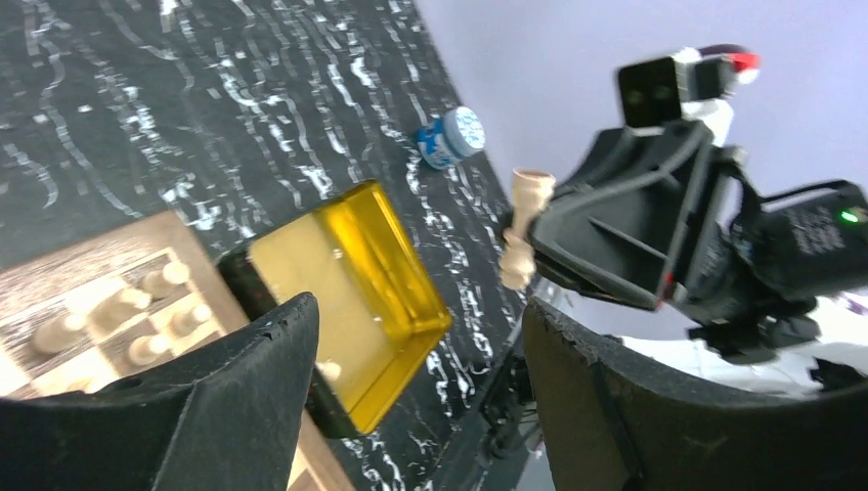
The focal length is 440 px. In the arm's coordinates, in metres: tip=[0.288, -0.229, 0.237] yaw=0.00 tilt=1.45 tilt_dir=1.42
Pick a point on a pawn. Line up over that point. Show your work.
Pawn: at (148, 347)
Where the gripper would land: (145, 385)
Gap right in the image ~ -0.015 m
Gap up in the image ~ 0.015 m
Image right, in the arm's axes = (cos(yaw), sin(yaw)) = (cos(0.00), sin(0.00)) = (1.000, 0.000)
Image up, in the arm's axes = (-sin(yaw), cos(yaw)) = (0.000, 1.000)
Move = gap right * image right + gap up * image up = -0.015 * (1.000, 0.000) + 0.015 * (0.000, 1.000) = (-0.015, 0.015) m
Target = tip + move = (0.288, -0.229) + (-0.015, 0.015) = (0.273, -0.214) m
Length of the move = sqrt((-0.015)**2 + 0.015**2) = 0.021 m
Lined up to begin with (within 0.02 m)? 0.021 >= 0.02, so no
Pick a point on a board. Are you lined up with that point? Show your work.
Board: at (116, 304)
Where the gripper would land: (145, 385)
Gap right in the image ~ -0.043 m
Gap up in the image ~ 0.027 m
Image right, in the arm's axes = (cos(yaw), sin(yaw)) = (cos(0.00), sin(0.00)) = (1.000, 0.000)
Image up, in the arm's axes = (-sin(yaw), cos(yaw)) = (0.000, 1.000)
Move = gap right * image right + gap up * image up = -0.043 * (1.000, 0.000) + 0.027 * (0.000, 1.000) = (-0.043, 0.027) m
Target = tip + move = (0.288, -0.229) + (-0.043, 0.027) = (0.245, -0.202) m
Length of the move = sqrt((-0.043)**2 + 0.027**2) = 0.051 m
Lined up (within 0.02 m)? 0.051 >= 0.02, so no
